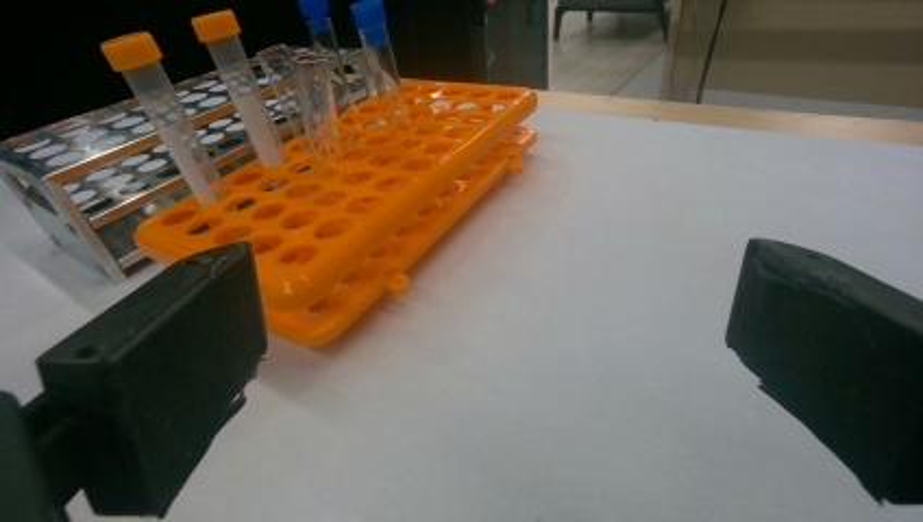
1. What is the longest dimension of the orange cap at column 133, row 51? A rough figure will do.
About 2 cm.
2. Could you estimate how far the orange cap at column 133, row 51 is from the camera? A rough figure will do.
About 21 cm.
